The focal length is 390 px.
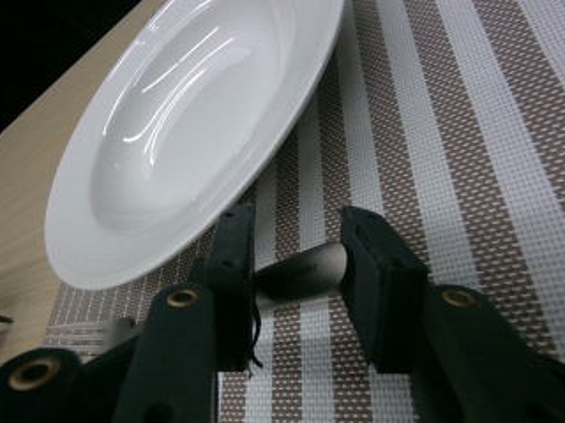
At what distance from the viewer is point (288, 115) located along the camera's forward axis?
5.05 inches

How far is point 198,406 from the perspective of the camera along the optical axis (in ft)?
0.155

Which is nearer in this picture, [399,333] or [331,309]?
[399,333]

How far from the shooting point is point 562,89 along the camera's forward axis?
11.2 centimetres

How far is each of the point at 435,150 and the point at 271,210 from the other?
68mm

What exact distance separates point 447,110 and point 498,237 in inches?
1.92

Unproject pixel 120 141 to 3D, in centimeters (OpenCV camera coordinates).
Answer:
(-10.7, -4.6, 24.9)

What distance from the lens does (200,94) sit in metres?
0.240

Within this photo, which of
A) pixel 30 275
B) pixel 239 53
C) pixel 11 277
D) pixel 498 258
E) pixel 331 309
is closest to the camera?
pixel 498 258

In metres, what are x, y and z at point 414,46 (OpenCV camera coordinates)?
(0.052, -0.065, 0.153)

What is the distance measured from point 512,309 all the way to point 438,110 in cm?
7.0

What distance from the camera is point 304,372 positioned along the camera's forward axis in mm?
121

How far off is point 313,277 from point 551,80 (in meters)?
0.093

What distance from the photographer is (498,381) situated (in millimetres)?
52

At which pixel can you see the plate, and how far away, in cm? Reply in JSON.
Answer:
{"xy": [182, 133], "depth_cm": 23.2}

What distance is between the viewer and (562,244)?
0.096 metres

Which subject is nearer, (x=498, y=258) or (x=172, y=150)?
(x=498, y=258)

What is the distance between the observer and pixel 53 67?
4.562 ft
